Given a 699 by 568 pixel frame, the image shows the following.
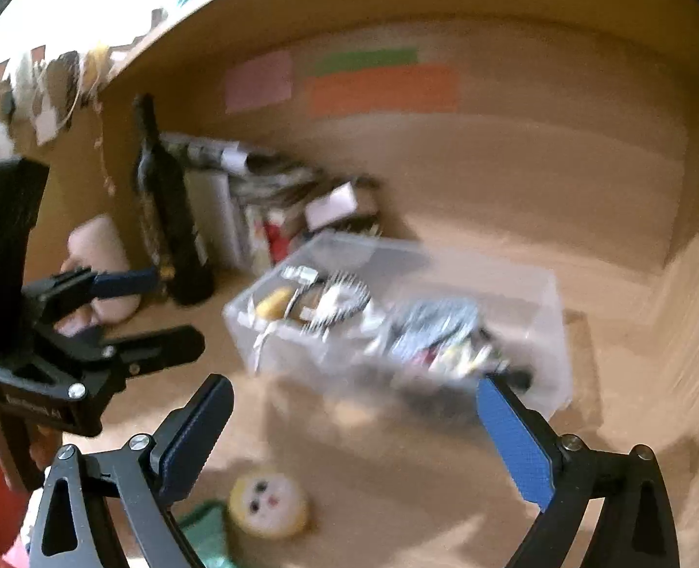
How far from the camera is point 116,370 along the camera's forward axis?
9.1 cm

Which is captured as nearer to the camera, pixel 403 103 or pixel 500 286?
pixel 500 286

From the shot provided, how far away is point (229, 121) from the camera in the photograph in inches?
17.84

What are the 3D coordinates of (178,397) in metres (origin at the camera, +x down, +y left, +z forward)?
(0.109, 0.167, 0.244)

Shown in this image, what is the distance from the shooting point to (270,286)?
0.269m

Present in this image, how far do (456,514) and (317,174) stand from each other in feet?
1.394

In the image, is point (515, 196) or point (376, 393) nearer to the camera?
point (376, 393)

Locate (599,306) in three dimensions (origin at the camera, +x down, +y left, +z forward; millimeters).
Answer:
(26, -328, 294)

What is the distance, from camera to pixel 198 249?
14.33 inches

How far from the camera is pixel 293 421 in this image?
0.223 metres

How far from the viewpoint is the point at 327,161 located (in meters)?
0.419

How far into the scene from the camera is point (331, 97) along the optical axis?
361 mm

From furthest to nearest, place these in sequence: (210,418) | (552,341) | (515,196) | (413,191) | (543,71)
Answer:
1. (413,191)
2. (515,196)
3. (543,71)
4. (552,341)
5. (210,418)

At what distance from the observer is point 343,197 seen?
14.10 inches

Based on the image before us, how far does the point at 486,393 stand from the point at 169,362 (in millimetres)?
135

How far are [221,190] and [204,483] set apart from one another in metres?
0.335

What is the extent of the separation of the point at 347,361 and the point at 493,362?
94 mm

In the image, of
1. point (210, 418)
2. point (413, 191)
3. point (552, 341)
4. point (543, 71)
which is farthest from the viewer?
point (413, 191)

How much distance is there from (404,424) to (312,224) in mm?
271

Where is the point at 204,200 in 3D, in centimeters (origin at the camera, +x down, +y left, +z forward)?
(-12.1, 20.7, 38.4)

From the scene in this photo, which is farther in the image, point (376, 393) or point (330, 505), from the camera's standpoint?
point (376, 393)

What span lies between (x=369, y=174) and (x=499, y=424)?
1.224 feet

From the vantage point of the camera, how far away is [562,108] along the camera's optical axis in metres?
0.234
